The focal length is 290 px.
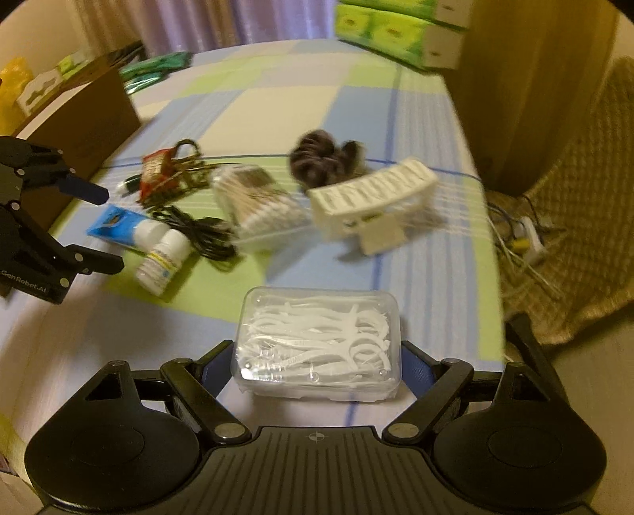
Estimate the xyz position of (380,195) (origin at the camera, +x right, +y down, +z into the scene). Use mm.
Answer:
(43, -50, 182)

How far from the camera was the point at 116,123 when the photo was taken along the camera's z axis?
0.329 metres

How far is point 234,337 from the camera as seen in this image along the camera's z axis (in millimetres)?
186

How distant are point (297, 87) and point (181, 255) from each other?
0.307 metres

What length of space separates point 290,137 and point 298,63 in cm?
25.0

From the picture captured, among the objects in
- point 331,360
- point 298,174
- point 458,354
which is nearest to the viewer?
point 331,360

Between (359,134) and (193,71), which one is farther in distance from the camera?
(193,71)

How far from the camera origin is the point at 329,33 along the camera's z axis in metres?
1.091

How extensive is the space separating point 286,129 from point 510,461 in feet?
1.119

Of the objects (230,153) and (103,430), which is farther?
(230,153)

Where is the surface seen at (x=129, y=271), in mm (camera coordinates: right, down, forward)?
(-163, -2, 224)

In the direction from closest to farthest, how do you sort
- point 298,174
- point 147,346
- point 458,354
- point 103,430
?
1. point 103,430
2. point 458,354
3. point 147,346
4. point 298,174

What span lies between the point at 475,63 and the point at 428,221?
580 mm

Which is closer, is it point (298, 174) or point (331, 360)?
point (331, 360)

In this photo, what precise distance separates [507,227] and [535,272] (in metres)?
0.132

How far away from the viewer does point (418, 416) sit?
2.43 inches

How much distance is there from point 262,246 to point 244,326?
7.7 centimetres

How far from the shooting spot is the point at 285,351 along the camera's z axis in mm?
130

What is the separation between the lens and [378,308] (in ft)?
0.455

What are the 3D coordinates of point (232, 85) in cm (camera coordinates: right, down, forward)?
(-13.5, -30.7, 40.0)

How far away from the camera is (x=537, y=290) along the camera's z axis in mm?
509

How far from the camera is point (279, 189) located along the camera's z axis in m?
0.217

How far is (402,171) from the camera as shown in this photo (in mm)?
191
